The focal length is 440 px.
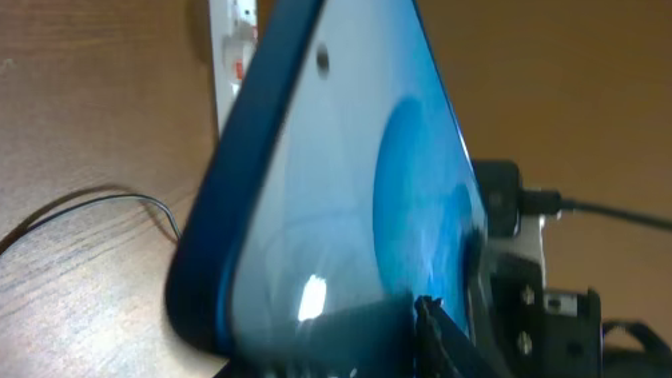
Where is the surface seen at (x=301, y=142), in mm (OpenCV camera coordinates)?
(-6, -8, 72)

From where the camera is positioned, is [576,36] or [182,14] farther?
[576,36]

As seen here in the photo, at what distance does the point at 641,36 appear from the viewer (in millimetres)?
629

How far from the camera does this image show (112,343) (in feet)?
1.391

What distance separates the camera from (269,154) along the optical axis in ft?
0.216

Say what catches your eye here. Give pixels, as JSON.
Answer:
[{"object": "phone", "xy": [342, 159]}]

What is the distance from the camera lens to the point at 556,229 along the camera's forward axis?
2.553 feet

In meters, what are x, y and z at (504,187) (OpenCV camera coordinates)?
(0.092, -0.001, 0.230)

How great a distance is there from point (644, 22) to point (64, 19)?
2.465 ft

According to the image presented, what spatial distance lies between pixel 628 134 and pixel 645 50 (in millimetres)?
136

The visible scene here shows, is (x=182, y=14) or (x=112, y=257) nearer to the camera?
(x=112, y=257)

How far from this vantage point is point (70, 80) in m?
0.342

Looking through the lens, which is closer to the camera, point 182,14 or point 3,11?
point 3,11

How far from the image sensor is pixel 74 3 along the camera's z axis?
335mm

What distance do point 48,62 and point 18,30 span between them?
2.7 centimetres

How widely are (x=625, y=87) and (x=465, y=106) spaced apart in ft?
0.854

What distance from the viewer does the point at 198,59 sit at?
1.551 ft

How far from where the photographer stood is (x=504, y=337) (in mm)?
186
